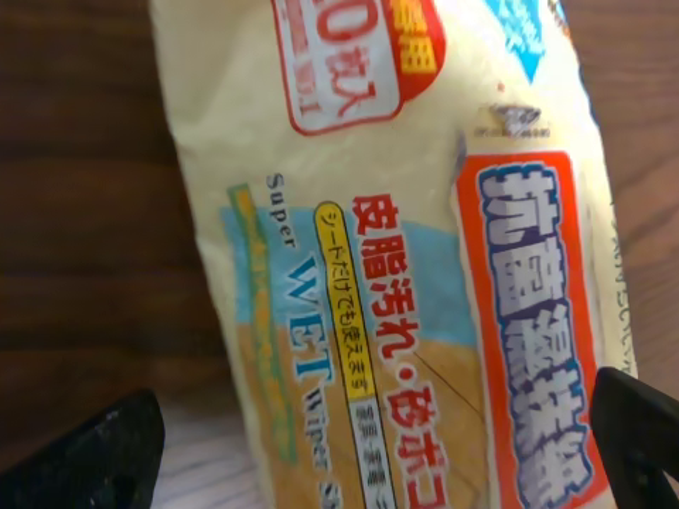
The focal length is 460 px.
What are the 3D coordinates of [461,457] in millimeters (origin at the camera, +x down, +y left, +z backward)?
(36, -22, -81)

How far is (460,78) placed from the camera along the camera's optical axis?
0.080 meters

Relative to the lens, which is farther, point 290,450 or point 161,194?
point 161,194

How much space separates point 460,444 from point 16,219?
97mm

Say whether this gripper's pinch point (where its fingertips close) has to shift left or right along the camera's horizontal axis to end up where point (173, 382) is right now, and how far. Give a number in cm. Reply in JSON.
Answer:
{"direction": "left", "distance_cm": 4.3}

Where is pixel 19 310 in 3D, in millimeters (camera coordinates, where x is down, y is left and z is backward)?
(11, 64, -95)

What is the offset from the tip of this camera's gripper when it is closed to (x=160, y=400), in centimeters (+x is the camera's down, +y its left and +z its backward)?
(-0.1, 4.5, -1.2)

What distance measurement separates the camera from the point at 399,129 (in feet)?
0.261

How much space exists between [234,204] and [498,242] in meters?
0.048

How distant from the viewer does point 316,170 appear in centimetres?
8.0

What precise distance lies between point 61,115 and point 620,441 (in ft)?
0.416

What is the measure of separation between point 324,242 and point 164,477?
0.070 m

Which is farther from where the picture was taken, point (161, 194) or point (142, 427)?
point (161, 194)

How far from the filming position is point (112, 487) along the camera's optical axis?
0.077 metres

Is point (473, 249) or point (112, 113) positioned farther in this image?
point (112, 113)

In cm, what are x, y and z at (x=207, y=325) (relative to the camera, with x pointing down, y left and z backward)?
(1.7, 3.2, -11.2)

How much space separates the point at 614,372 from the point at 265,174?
7.5cm

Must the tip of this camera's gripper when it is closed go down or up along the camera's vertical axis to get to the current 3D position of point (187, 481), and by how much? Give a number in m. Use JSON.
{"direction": "down", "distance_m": 0.019}

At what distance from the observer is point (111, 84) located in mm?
104

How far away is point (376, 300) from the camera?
0.079 m

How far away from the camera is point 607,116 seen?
0.195 metres

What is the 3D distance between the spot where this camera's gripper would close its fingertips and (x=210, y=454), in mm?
41

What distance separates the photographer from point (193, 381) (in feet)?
0.362

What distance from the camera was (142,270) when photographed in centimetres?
10.6
